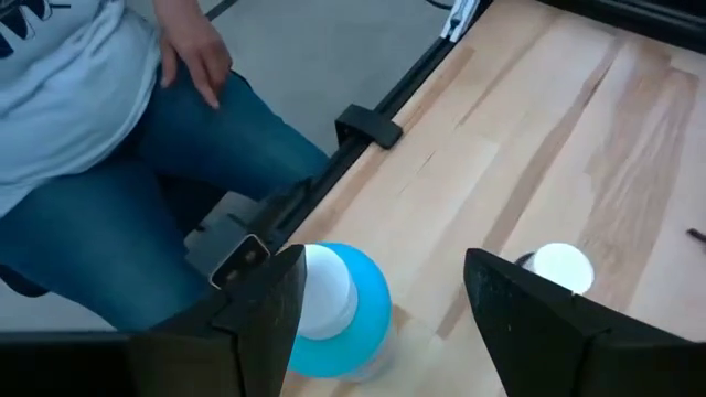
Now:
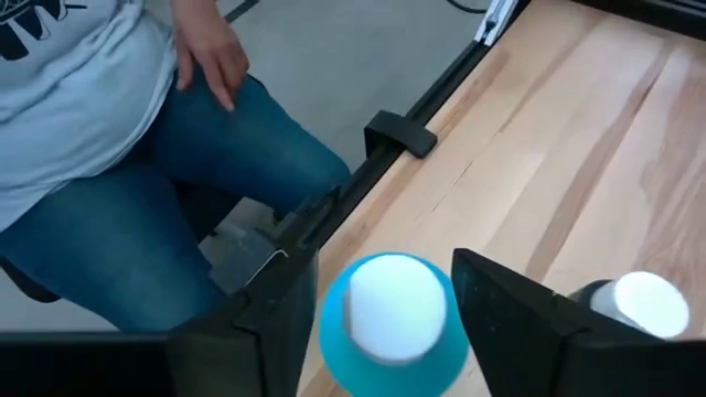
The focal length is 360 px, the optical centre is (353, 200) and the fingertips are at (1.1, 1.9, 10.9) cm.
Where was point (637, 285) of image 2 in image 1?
[553, 253]
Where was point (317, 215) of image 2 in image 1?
[289, 203]
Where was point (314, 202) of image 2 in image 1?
[285, 190]
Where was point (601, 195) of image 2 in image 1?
[551, 181]
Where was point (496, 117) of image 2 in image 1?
[458, 110]
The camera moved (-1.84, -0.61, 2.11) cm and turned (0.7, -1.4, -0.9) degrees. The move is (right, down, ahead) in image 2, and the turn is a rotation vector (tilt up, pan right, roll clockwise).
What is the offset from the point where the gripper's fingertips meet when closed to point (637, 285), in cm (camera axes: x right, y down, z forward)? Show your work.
In image 1: (553, 253)
Lens distortion: small
With the camera's turn undone = (553, 253) rotated by (-0.7, 1.4, 0.9) degrees = (564, 262)
Disparity in x = 564 − 637 = -73 px
Pixels from centre = 564 − 353 = 211 px
Depth = (focal length × move right − pixels from centre × move ahead) ÷ disparity = (360 × (-1.84) − 211 × 2.11) ÷ (-73) = (-662.4 − 445.21) ÷ (-73) = -1107.61 ÷ (-73) = 15.2 cm
Right of the camera ≈ 12.2 cm
Down from the camera ≈ 3.6 cm
From the fingertips = (right, down, depth) − fingertips = (12.2, 3.6, 15.2) − (1.1, 1.9, 10.9) = (11.1, 1.7, 4.3) cm
Would closing now pinch that exact spot? no
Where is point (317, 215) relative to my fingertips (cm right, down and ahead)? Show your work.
In image 1: (289, 203)
Lens distortion: small
With the camera's turn undone = (289, 203) rotated by (-0.7, 1.4, 0.9) degrees = (298, 206)
Disparity in x = 298 − 317 = -19 px
Pixels from centre = 298 − 353 = -55 px
Depth = (focal length × move right − pixels from centre × move ahead) ÷ disparity = (360 × (-1.84) − (-55) × 2.11) ÷ (-19) = (-662.4 − (-116.05)) ÷ (-19) = -546.35 ÷ (-19) = 28.8 cm
Right of the camera = (x − centre x) × depth ÷ focal length = (317 − 353) × 28.8 ÷ 360 = -2.9 cm
Down from the camera = (y − centre y) × depth ÷ focal length = (215 − 200) × 28.8 ÷ 360 = 1.2 cm
From the fingertips = (right, down, depth) − fingertips = (-2.9, 1.2, 28.8) − (1.1, 1.9, 10.9) = (-4.0, -0.7, 17.9) cm
Would closing now pinch that exact spot? no
